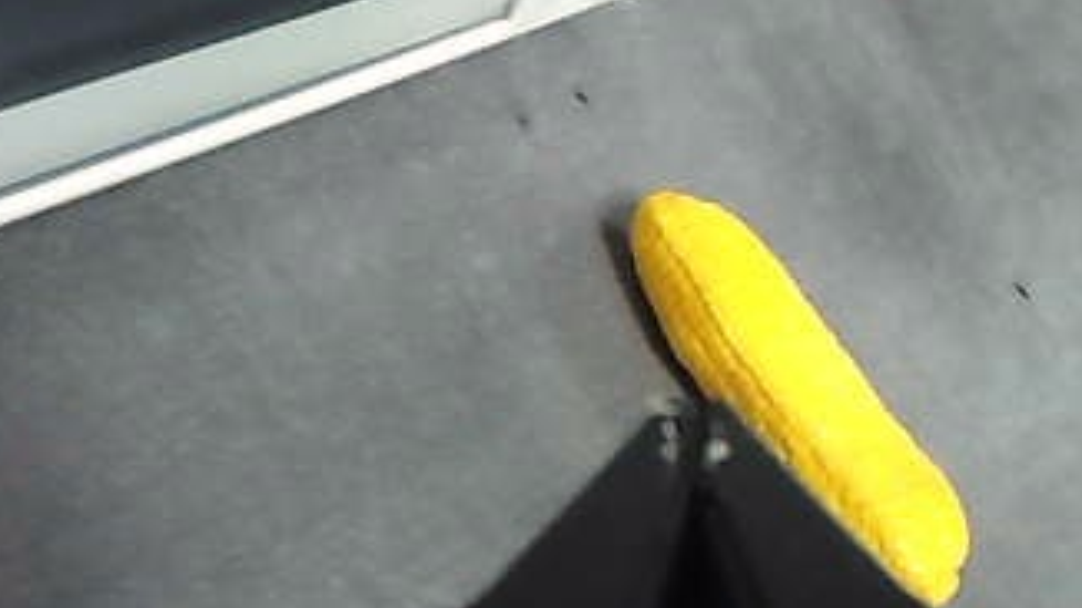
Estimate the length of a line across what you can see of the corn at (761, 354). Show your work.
Actual span ≈ 13.9 cm
Opposite edges: (641, 197), (951, 600)
Span in the image = √((951 - 641)² + (600 - 197)²) = 508 px
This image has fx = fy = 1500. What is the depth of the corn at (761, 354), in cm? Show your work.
Depth = focal length × actual span / span in the image = 1500 × 13.9 / 508 = 41.0 cm
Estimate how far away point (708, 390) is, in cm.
41.2
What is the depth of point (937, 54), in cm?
57.1
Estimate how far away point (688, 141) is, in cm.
48.5
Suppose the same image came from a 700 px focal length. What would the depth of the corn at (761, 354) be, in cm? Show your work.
Depth = focal length × actual span / span in the image = 700 × 13.9 / 508 = 19.2 cm
